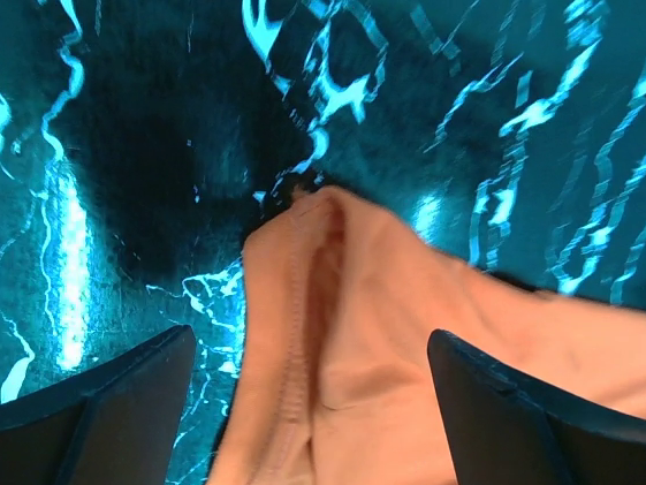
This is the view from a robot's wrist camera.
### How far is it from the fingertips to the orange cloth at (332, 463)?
My estimate: 100 millimetres.

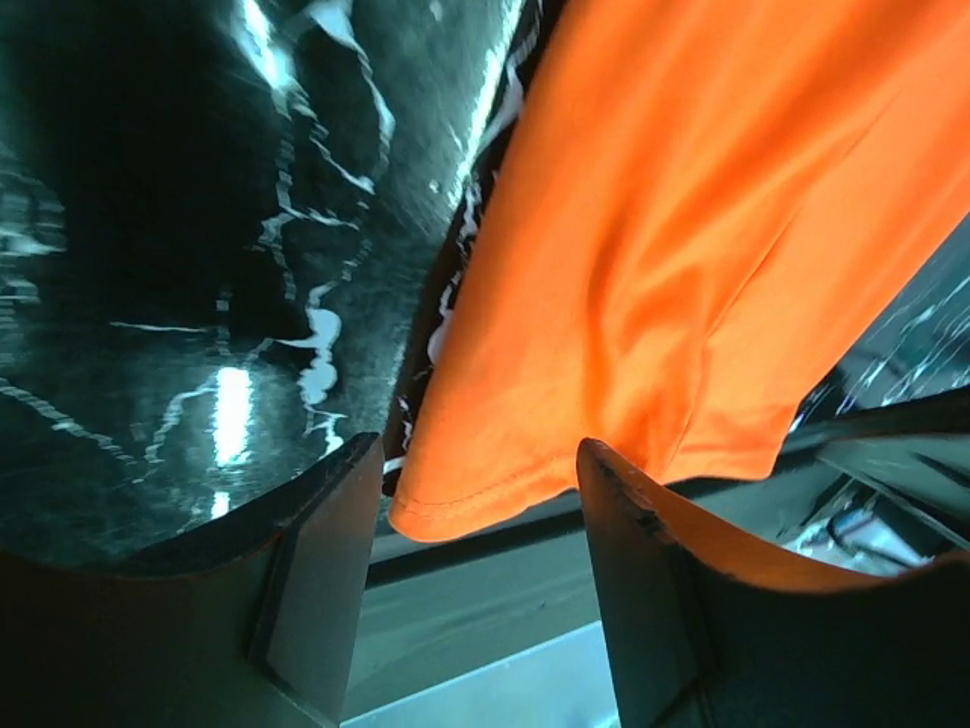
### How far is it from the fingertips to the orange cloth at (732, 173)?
My estimate: 96 millimetres.

